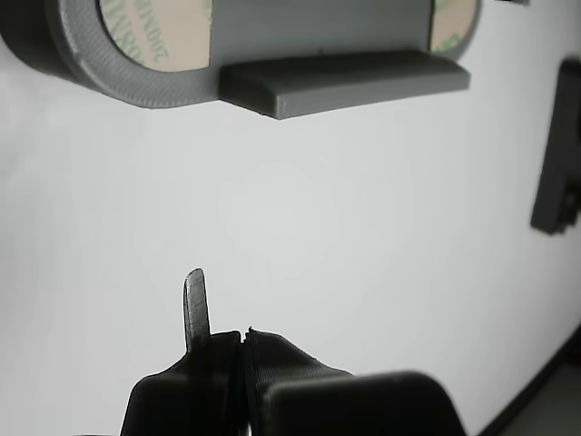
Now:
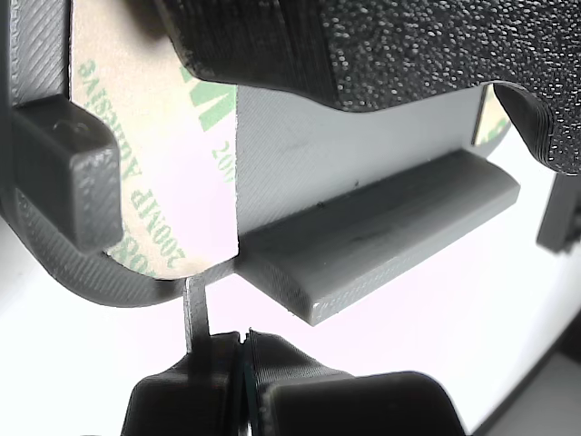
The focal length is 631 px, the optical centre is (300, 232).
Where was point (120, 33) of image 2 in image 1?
out of view
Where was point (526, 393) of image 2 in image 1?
[533, 404]
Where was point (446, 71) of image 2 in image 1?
out of view
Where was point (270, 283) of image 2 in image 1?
[244, 93]
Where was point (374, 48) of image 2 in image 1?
out of view
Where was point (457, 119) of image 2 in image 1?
[410, 21]
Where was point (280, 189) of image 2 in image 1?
[253, 34]
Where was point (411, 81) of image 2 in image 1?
out of view
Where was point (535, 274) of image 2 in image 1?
[531, 265]
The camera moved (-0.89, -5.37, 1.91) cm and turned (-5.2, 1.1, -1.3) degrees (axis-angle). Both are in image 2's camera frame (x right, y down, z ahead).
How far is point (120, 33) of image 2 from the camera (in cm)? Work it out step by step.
In image 1: out of view, so can't triangulate
Depth ≈ 7.9 cm
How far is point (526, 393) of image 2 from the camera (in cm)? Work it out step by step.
In image 1: (533, 404)
Lens distortion: too large to triangulate
Depth ≈ 84.3 cm
